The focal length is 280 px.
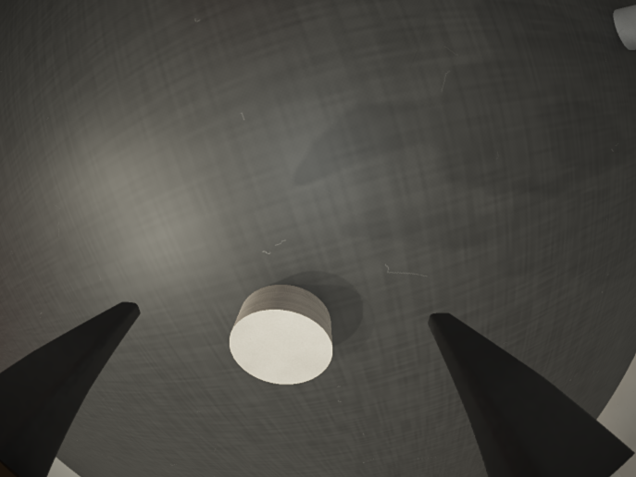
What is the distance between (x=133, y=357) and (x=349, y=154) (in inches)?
8.44

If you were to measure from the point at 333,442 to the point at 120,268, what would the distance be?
8.92 inches

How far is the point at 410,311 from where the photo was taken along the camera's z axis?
156 millimetres

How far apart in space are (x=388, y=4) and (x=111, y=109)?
0.155 m

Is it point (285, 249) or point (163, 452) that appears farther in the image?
point (163, 452)

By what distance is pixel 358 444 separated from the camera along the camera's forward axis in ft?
0.691

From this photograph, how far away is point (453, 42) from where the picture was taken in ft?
0.341

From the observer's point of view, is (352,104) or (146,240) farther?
(146,240)

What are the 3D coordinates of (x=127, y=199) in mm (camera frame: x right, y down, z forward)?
(-107, -22, 131)

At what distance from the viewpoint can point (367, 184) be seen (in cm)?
13.0

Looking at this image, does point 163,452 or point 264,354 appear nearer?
point 264,354

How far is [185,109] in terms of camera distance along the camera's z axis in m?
0.116

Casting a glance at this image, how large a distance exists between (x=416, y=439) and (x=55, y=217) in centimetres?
35.9

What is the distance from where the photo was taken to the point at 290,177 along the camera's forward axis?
12.9 centimetres

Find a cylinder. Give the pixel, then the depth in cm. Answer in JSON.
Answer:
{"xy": [282, 335], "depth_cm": 13.1}

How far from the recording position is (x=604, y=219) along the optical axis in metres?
0.135

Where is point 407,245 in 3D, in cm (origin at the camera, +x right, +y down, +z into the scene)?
(4.7, 0.4, 14.1)

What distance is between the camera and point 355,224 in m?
0.137
